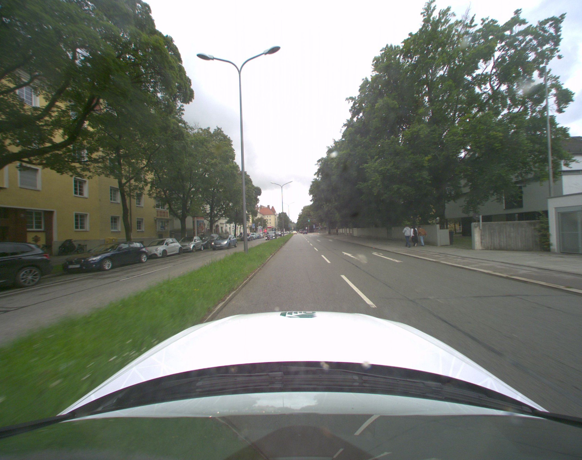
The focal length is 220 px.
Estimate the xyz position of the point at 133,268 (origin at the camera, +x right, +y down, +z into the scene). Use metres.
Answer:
(-8.61, 2.09, 11.62)

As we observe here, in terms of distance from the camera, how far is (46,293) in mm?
6803

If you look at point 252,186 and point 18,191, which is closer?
point 18,191

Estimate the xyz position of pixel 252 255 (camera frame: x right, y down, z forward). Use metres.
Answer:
(-1.86, 1.16, 9.40)

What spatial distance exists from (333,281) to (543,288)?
5.20 m

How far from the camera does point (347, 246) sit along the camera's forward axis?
66.8ft

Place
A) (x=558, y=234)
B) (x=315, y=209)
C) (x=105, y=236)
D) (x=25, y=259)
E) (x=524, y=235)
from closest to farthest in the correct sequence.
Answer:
(x=25, y=259), (x=558, y=234), (x=524, y=235), (x=105, y=236), (x=315, y=209)

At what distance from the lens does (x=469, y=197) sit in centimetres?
1559

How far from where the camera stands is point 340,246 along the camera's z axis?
20273 mm

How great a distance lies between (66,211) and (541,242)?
34156 mm

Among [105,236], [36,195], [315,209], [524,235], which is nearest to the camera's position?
[524,235]

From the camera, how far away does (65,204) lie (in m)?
18.5

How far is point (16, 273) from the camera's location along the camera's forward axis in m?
7.36

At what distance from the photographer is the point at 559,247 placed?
1162cm

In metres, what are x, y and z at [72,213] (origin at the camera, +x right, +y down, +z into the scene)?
(-19.43, -1.33, 18.97)

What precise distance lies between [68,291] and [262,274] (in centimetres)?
593

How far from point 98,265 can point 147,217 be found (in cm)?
2080

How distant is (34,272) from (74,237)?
48.7ft

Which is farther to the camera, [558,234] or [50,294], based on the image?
[558,234]

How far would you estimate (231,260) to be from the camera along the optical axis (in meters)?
8.83

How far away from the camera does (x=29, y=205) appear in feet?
52.2

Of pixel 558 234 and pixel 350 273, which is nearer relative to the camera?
pixel 350 273

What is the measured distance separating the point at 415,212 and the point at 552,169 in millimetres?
8649
